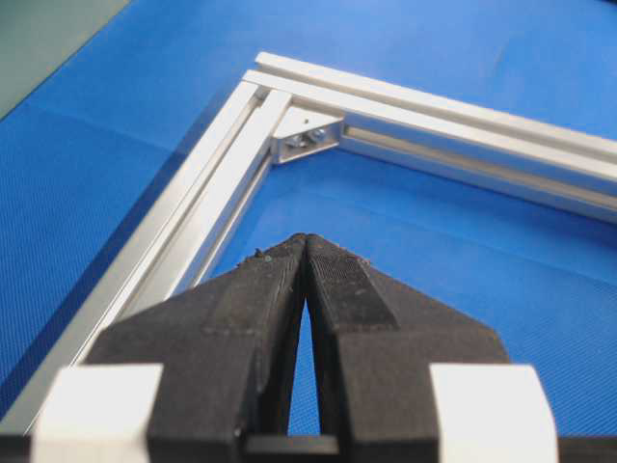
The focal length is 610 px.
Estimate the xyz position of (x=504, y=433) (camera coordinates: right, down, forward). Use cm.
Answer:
(2.1, 2.1, 6.2)

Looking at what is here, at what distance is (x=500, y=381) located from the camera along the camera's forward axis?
0.068m

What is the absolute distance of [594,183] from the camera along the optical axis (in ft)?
0.980

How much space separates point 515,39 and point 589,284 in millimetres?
201

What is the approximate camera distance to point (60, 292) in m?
0.263

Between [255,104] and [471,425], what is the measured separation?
281 millimetres

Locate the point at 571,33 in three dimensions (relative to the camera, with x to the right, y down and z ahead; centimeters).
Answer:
(18.9, -13.4, 42.2)

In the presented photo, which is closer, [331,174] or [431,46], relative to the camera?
[331,174]

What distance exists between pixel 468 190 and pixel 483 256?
0.141ft

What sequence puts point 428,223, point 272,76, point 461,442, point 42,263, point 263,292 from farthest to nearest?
point 272,76 > point 428,223 > point 42,263 > point 263,292 > point 461,442

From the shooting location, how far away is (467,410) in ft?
0.213

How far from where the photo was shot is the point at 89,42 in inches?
15.04

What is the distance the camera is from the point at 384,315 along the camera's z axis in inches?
3.34

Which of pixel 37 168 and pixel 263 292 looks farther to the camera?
pixel 37 168

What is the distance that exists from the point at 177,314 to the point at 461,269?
21.9cm

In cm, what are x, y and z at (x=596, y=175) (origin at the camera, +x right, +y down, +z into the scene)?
(14.3, -2.5, 29.3)

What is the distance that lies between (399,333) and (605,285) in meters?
0.245

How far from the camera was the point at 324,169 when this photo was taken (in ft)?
1.057

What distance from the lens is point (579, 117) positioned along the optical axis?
361mm

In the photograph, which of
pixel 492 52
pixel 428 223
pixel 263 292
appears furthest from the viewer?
pixel 492 52

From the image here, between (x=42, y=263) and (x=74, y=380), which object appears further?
(x=42, y=263)

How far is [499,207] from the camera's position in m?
0.312

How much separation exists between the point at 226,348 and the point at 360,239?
0.727ft
